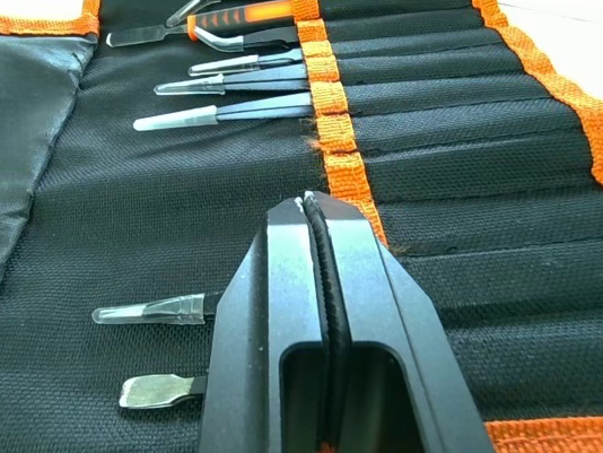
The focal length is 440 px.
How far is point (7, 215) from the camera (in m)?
0.123
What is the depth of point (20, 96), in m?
0.155
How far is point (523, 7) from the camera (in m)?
0.166
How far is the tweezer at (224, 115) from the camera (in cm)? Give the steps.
True size ≈ 5.8 cm
Edge pixels: (135, 128), (310, 104)
Size in the image = √((310 - 135)² + (128 - 104)²) = 177 px
Depth = focal length × true size / size in the image = 440 × 5.8 / 177 = 14.4 cm
